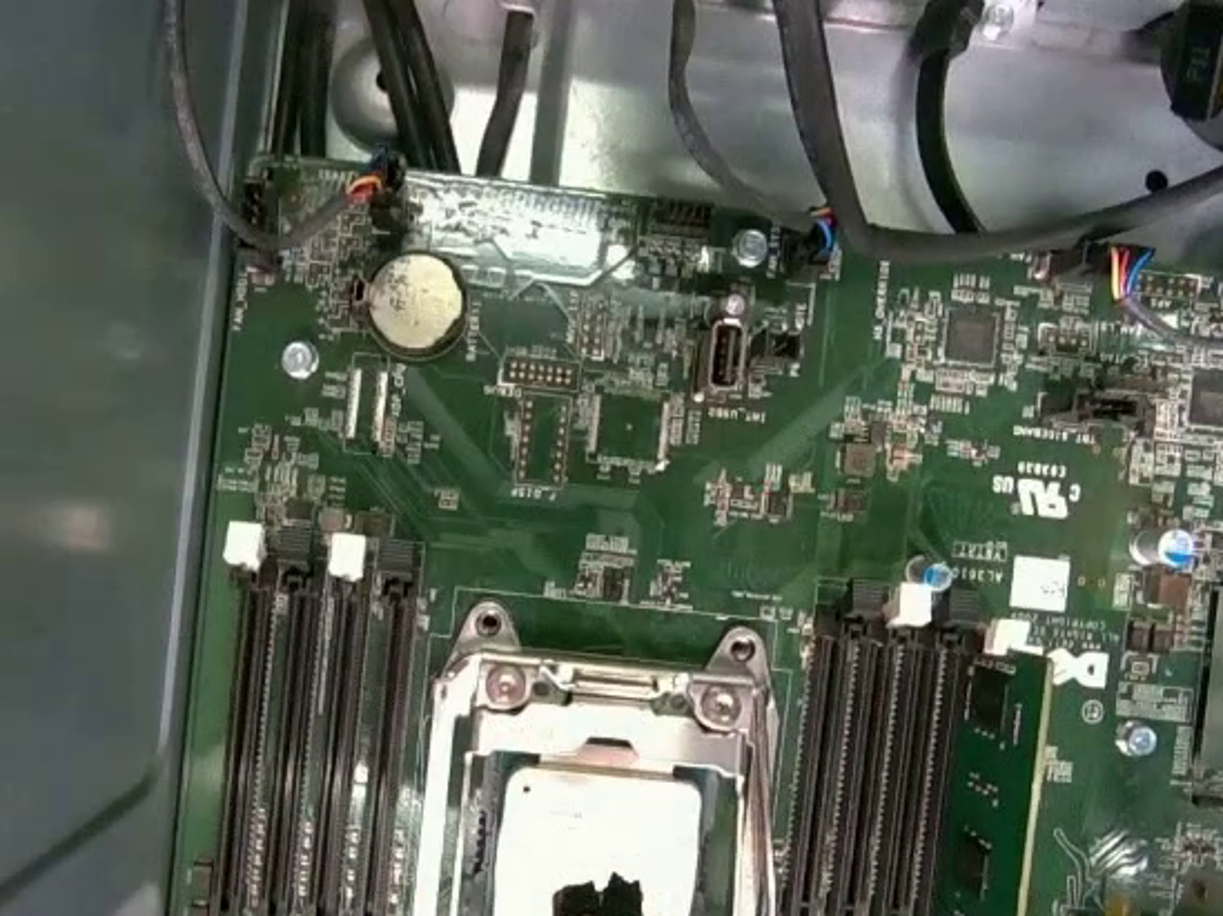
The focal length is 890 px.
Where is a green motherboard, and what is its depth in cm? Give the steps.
Pixel: (649, 426)
Edge pixels: (199, 619), (1212, 619)
Size in the image = 1212 - 199 = 1013 px
Physical size ≈ 22.7 cm
Depth = focal length * physical size / size in the image = 890 * 22.7 / 1013 = 19.9 cm
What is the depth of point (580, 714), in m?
0.19
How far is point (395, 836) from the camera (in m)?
0.19
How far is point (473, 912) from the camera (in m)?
0.19
